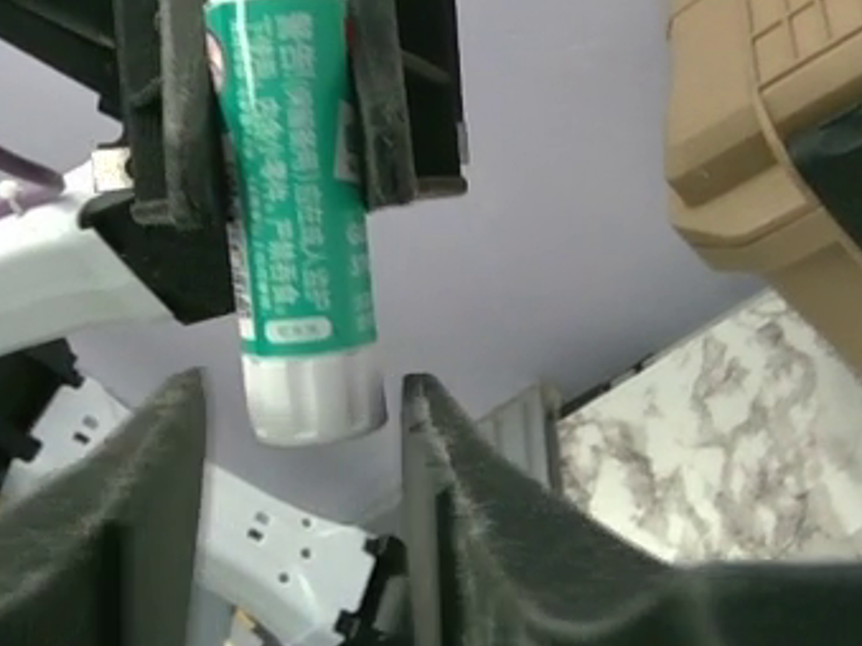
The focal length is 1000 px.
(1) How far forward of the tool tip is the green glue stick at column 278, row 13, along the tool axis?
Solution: 2.4 cm
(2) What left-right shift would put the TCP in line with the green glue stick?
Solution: 0.3 cm left
